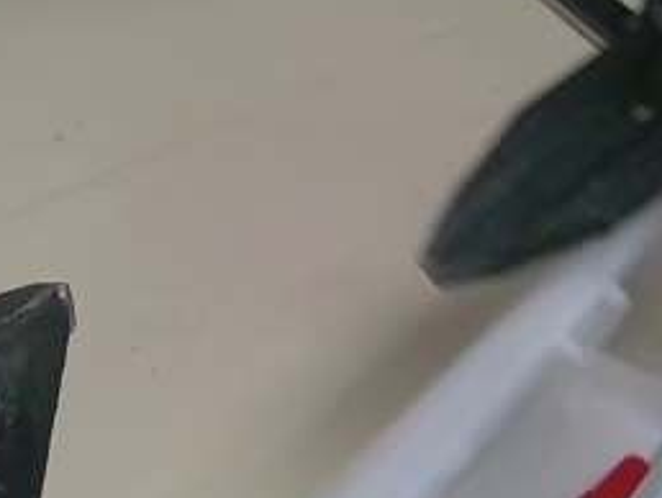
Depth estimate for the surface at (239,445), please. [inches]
Around 11.6 in.
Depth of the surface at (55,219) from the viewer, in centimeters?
Around 35.6 cm.
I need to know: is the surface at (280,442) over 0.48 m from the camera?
No.
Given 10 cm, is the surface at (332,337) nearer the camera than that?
No.
